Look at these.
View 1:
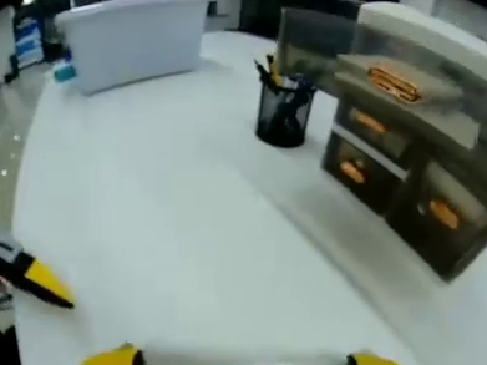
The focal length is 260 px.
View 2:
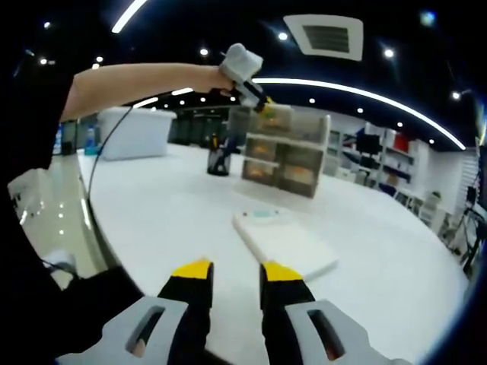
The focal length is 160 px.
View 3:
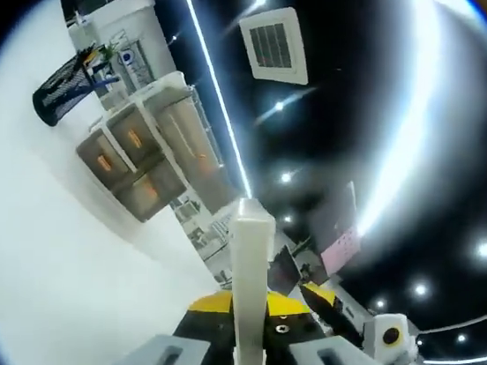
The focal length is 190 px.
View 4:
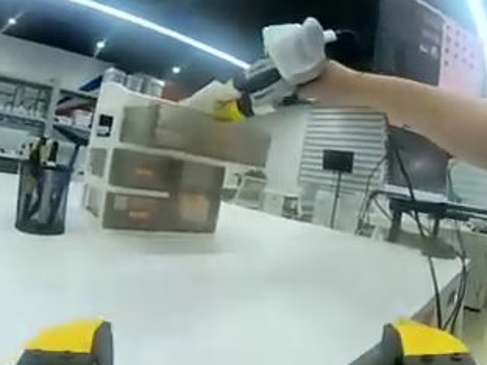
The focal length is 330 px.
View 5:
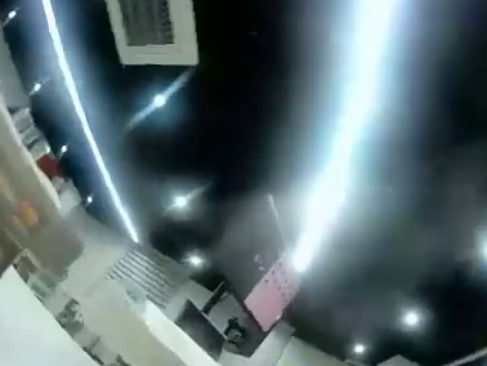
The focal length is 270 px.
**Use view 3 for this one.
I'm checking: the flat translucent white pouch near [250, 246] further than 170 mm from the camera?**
no

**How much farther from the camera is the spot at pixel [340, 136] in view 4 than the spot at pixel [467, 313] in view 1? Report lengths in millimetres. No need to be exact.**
5307

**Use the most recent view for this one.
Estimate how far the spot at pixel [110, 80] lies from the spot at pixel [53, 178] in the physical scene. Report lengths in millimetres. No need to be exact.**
2894

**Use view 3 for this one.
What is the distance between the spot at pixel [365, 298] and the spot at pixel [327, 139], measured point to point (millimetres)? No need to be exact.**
4009

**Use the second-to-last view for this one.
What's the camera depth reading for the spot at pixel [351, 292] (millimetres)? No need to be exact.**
390

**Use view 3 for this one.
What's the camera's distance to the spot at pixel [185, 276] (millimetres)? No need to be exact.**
412

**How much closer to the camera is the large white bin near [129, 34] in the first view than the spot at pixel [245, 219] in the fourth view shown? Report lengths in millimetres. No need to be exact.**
456

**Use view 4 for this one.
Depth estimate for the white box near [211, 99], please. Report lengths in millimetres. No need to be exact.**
463

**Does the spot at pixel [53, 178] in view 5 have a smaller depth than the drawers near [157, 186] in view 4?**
no

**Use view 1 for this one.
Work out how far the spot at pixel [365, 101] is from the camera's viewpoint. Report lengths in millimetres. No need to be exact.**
155

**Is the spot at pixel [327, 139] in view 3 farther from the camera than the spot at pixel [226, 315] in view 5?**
no

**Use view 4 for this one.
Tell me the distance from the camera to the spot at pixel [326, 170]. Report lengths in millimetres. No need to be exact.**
5442

